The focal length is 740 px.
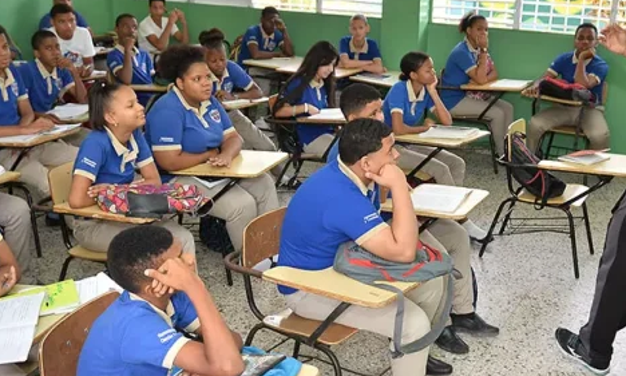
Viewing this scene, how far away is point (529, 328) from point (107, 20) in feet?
21.2

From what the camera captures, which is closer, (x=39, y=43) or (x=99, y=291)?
(x=99, y=291)

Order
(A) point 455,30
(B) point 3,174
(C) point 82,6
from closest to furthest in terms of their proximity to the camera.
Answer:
(B) point 3,174
(A) point 455,30
(C) point 82,6

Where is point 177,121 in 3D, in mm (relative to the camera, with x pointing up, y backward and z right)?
(355, -3982, -720)

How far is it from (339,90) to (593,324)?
4150 mm

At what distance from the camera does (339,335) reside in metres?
2.60

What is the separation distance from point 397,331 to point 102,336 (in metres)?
1.06

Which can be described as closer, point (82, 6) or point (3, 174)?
point (3, 174)

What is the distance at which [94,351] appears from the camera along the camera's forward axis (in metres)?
1.89

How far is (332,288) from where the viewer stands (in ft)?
7.90

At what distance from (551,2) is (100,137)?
4.34m

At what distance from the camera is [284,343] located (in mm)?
3218

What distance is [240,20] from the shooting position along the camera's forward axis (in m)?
7.82

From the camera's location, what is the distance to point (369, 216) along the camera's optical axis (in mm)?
2541

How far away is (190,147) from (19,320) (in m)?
1.97

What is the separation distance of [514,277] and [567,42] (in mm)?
2898

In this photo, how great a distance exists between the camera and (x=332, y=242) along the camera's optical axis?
2.60 m

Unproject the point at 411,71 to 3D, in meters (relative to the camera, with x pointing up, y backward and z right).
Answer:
(0.73, -4.65, 0.62)

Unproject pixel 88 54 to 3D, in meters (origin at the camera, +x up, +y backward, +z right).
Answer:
(1.20, -6.76, -2.00)

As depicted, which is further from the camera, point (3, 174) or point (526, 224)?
point (526, 224)

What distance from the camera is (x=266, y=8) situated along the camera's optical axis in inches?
283

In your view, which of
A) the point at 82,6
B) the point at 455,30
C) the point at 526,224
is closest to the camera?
the point at 526,224

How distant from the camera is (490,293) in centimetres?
389
